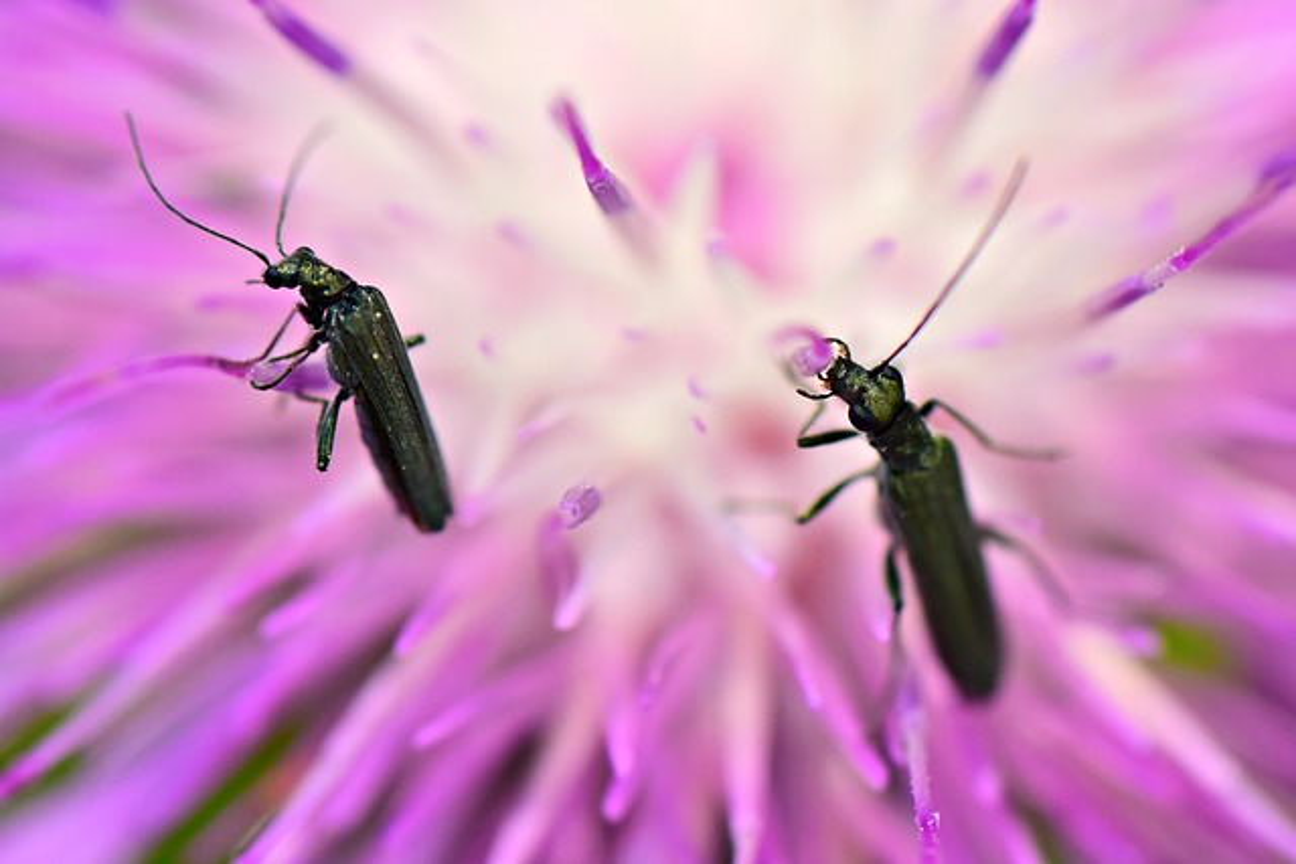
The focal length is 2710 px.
1. Depth to the insect @ column 926, row 494, please.
I'd say 58 mm.
